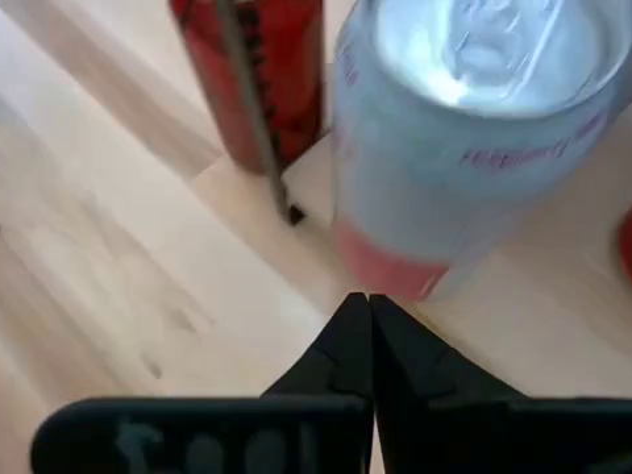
<question>What's the z-distance of the point at (547, 333) from the camera? I need it in millimeters. Reply in plain English.</question>
<answer>The point at (547, 333) has a depth from the camera of 181 mm.</answer>
<question>For this image, determine the depth of the point at (589, 345). I need it in millimeters. Reply in plain English.</question>
<answer>The distance from the camera to the point at (589, 345) comes out to 179 mm.</answer>
<question>If I'm looking through this camera, how far away is the point at (8, 73)? I need it in millimeters. Reply in plain English.</question>
<answer>The camera is separated from the point at (8, 73) by 309 mm.</answer>
<question>What's the range from the camera to the point at (594, 336)? I need it in millimeters. Reply in plain English.</question>
<answer>The picture puts the point at (594, 336) at a depth of 180 mm.</answer>
<question>Determine the distance from the point at (547, 333) to the point at (421, 138). I need it in millimeters. Reply in plain English.</question>
<answer>The straight-line distance between the point at (547, 333) and the point at (421, 138) is 132 mm.</answer>
<question>Is the point at (421, 138) or is the point at (99, 274) the farther one from the camera? Reply in plain English.</question>
<answer>In this photo, of the point at (421, 138) and the point at (99, 274), the more distant one is the point at (99, 274).</answer>
